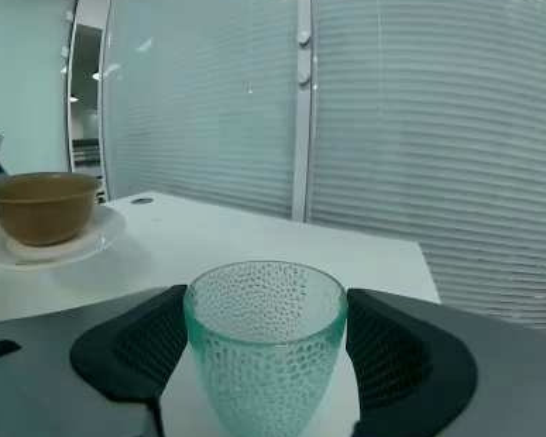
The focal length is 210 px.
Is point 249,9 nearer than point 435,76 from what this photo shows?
No

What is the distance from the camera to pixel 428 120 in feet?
1.24

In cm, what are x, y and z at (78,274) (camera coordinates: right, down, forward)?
(-29.3, 9.8, 25.8)

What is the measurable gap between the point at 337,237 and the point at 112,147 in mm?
1171

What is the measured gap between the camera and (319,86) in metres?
0.45

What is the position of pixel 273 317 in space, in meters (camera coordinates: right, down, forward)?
(0.000, 0.057, 0.119)

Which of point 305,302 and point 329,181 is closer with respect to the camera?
point 305,302

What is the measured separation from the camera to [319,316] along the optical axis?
10.9cm

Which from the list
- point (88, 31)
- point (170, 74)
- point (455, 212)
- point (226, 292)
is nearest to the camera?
point (226, 292)

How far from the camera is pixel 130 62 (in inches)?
27.60

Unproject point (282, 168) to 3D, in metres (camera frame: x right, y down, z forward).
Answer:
(0.028, -0.136, 0.568)

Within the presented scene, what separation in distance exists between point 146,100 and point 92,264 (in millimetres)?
754

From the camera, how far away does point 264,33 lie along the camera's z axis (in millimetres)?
455

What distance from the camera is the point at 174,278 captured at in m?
0.29

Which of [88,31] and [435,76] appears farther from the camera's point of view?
[88,31]

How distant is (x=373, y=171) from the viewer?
47.1cm

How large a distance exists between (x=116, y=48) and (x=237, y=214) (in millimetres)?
1122

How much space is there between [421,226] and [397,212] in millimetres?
69

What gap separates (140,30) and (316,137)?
37.42 inches

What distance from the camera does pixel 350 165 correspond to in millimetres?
489

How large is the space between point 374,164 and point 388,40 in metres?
0.30

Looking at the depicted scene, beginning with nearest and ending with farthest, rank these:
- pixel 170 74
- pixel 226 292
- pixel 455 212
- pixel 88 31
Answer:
pixel 226 292 < pixel 455 212 < pixel 170 74 < pixel 88 31

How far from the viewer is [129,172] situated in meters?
0.90
